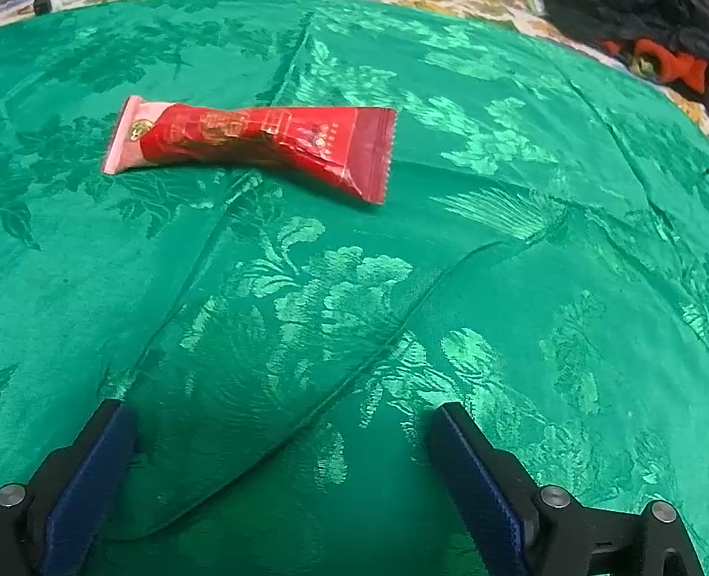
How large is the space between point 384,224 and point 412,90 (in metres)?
0.136

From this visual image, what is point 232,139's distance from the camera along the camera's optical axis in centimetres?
16.3

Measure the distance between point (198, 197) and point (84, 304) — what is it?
0.066m

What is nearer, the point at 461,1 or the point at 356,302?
the point at 356,302

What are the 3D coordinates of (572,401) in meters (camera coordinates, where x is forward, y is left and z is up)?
(0.131, -0.077, -0.038)

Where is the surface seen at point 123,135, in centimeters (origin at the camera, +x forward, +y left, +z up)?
(17.0, 10.6, 7.4)

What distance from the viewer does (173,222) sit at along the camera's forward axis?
0.156 meters

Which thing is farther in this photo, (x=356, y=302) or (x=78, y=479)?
(x=356, y=302)

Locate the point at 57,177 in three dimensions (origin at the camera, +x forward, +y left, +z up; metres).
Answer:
(0.168, 0.143, 0.056)

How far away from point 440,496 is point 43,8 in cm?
112.9

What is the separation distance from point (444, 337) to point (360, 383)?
34 millimetres

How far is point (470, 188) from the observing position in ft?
0.629

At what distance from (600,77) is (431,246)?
388 millimetres

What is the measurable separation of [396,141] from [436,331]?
0.365 ft

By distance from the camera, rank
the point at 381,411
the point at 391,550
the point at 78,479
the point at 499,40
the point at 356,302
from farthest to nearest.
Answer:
1. the point at 499,40
2. the point at 356,302
3. the point at 381,411
4. the point at 391,550
5. the point at 78,479

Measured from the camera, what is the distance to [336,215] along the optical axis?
168 mm

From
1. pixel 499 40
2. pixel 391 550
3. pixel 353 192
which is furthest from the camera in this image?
pixel 499 40

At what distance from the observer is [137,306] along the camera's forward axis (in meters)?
0.130

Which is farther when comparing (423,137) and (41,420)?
(423,137)

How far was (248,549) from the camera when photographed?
0.091 m

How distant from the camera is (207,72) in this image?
0.810ft

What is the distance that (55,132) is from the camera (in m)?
0.194

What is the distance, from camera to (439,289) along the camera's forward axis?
152 mm
